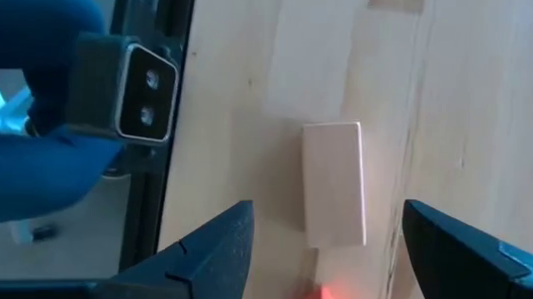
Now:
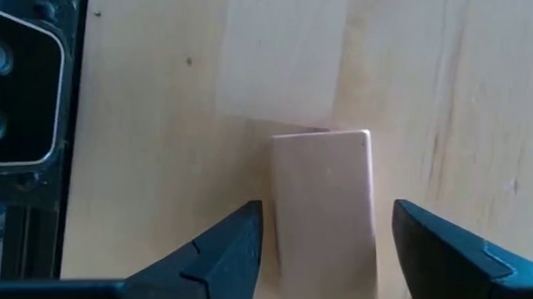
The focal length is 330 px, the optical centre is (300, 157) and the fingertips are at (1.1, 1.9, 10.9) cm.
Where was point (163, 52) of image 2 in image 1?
[233, 76]
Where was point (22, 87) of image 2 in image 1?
[159, 96]
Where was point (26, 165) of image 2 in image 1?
[157, 141]
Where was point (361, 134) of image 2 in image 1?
[355, 125]
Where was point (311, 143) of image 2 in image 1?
[324, 127]
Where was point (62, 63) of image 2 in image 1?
[175, 84]
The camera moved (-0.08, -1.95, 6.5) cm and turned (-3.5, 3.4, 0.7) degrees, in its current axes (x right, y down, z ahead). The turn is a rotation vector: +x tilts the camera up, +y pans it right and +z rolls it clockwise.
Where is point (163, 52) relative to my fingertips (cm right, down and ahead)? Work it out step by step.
Same point in image 1: (233, 76)
Lens distortion: small
Corrected for the turn = (233, 76) rotated by (3.5, -3.4, -0.7) degrees = (210, 54)
Shift in x = 210 - 163 = 47 px
Pixels from centre = 210 - 300 = -90 px
Depth = (focal length · move right - pixels from centre · move ahead) / shift = (330 · (-0.08) - (-90) · 6.5) / 47 = (-26.4 - (-585)) / 47 = 558.6 / 47 = 11.9 cm
Right of the camera = (x - centre x) · depth / focal length = (163 - 300) · 11.9 / 330 = -4.9 cm
Down from the camera = (y - centre y) · depth / focal length = (52 - 157) · 11.9 / 330 = -3.8 cm
From the fingertips = (right, down, depth) - fingertips = (-4.9, -3.8, 11.9) - (1.1, 1.9, 10.9) = (-6.0, -5.7, 1.0) cm
If I closed now, would that point be between the fingertips? no
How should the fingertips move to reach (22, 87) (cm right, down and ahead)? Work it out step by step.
Same point in image 1: (159, 96)
Lens distortion: small
Corrected for the turn = (159, 96) rotated by (3.5, -3.4, -0.7) degrees = (132, 75)
Shift in x = 132 - 22 = 110 px
Pixels from centre = 132 - 300 = -168 px
Depth = (focal length · move right - pixels from centre · move ahead) / shift = (330 · (-0.08) - (-168) · 6.5) / 110 = (-26.4 - (-1092)) / 110 = 1065.6 / 110 = 9.7 cm
Right of the camera = (x - centre x) · depth / focal length = (22 - 300) · 9.7 / 330 = -8.2 cm
Down from the camera = (y - centre y) · depth / focal length = (87 - 157) · 9.7 / 330 = -2.1 cm
From the fingertips = (right, down, depth) - fingertips = (-8.2, -2.1, 9.7) - (1.1, 1.9, 10.9) = (-9.3, -4.0, -1.2) cm
If I closed now, would that point be between the fingertips? no
